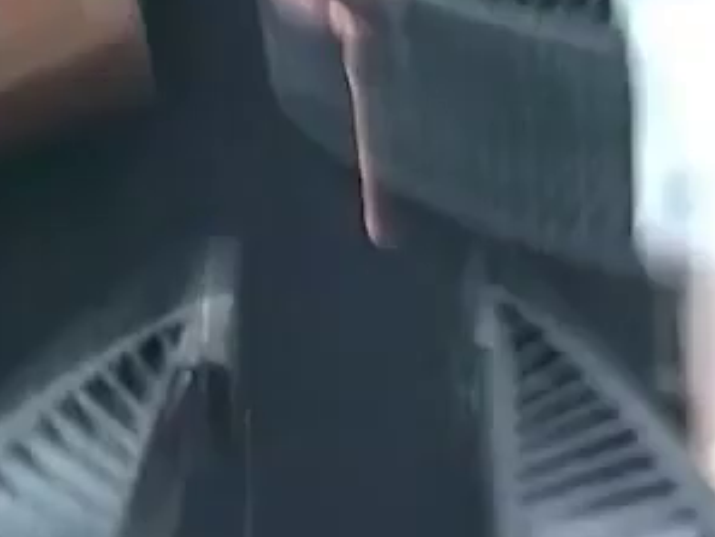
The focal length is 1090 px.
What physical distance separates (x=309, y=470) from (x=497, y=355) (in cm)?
19.6

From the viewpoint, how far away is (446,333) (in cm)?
32.4

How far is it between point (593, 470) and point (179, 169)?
0.804 ft

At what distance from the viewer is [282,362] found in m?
0.32

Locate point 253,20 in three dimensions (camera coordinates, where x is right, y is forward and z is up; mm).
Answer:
(-33, 343, 79)

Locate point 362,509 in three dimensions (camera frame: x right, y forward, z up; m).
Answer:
(0.001, 0.313, -0.066)

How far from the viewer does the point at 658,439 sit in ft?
0.35

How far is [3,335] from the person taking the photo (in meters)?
0.32

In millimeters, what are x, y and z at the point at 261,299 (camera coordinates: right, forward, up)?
(-28, 323, -9)

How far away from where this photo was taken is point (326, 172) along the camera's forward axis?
33.2cm

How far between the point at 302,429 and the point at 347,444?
13mm

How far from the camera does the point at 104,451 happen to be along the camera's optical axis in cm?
10.3

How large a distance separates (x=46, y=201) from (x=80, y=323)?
0.128 ft

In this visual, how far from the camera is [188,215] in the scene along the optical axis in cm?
32.7

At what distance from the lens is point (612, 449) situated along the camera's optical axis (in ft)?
0.35

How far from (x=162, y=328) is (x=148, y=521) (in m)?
0.02

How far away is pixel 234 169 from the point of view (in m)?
0.33

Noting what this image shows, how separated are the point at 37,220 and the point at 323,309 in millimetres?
90
